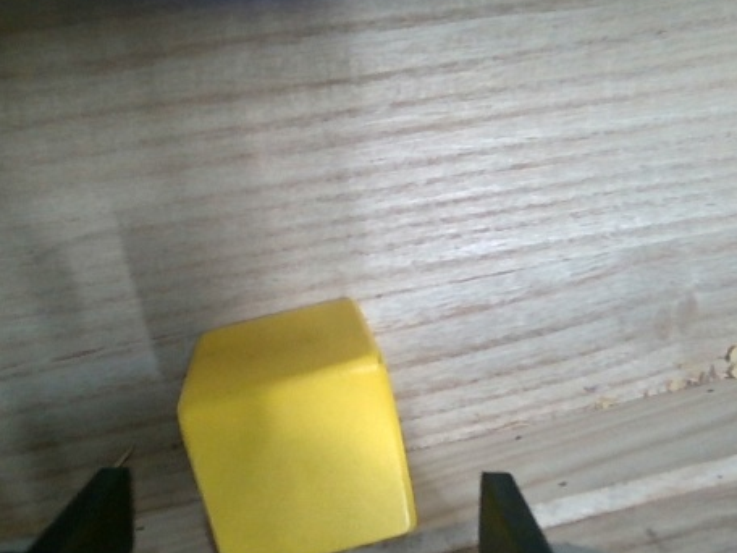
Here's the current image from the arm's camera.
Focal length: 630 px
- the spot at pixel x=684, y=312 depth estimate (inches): 8.5
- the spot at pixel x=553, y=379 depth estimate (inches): 8.4
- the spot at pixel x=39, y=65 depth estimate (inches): 6.5
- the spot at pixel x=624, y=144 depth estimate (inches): 7.8
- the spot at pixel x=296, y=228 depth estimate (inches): 7.4
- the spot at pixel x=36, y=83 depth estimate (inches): 6.5
